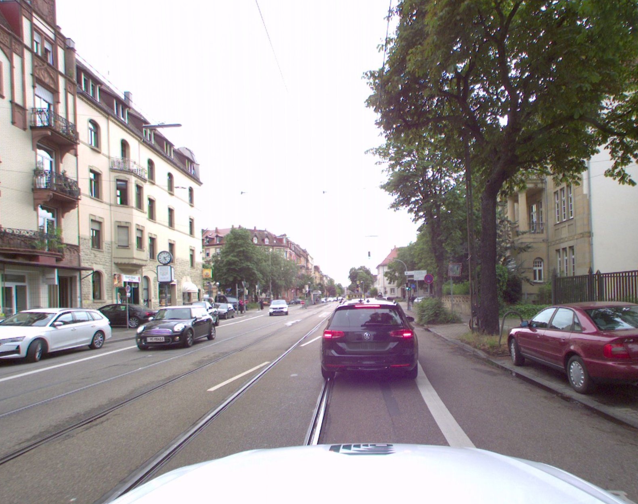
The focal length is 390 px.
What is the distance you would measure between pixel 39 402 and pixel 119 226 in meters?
26.7

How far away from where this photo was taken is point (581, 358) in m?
5.63

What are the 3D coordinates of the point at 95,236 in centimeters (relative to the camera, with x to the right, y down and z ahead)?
(-1552, -90, 2949)

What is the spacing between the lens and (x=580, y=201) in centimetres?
2333

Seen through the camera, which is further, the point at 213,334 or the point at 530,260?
the point at 530,260

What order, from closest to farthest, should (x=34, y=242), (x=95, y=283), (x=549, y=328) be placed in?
(x=549, y=328) < (x=34, y=242) < (x=95, y=283)

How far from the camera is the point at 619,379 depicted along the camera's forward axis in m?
5.00

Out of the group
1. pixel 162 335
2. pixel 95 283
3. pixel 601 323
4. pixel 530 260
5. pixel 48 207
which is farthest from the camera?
pixel 95 283

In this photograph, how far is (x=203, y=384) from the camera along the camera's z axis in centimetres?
711

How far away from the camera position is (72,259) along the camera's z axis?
26392 millimetres

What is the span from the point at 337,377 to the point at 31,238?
2349cm

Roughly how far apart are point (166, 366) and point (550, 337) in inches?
331

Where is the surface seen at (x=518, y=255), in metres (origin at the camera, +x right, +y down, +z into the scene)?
(14.89, 0.27, 27.79)

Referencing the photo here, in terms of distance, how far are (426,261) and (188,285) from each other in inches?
1107

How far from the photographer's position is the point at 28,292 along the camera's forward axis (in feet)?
76.9

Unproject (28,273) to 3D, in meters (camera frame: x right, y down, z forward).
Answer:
(-16.07, 1.36, 23.53)

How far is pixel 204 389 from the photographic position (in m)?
6.71

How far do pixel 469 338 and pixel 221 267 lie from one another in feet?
199

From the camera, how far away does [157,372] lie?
8649 mm

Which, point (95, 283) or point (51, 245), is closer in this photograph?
point (51, 245)

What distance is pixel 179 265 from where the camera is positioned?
41.9m

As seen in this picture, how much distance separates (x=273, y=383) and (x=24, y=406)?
147 inches

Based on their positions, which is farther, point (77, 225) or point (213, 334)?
point (77, 225)
